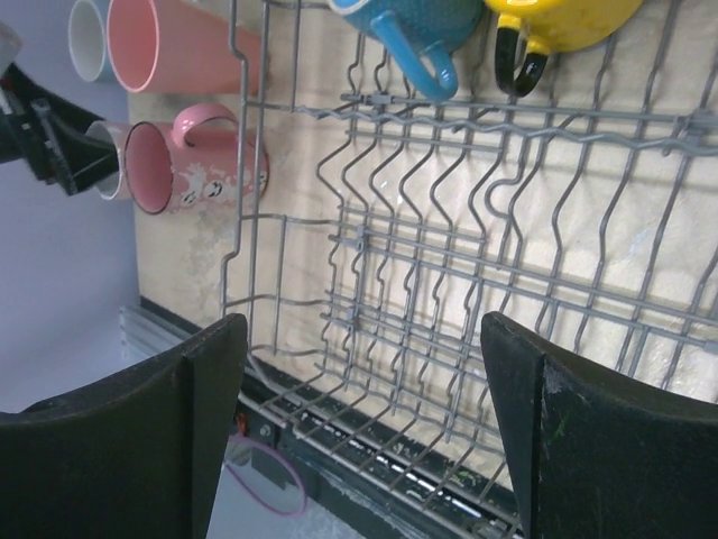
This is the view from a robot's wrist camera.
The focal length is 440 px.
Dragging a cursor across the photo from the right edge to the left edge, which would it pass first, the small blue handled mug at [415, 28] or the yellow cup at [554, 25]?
the yellow cup
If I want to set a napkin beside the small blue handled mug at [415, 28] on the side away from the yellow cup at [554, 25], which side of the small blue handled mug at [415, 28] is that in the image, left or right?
left
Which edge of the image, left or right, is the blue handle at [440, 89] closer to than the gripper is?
right
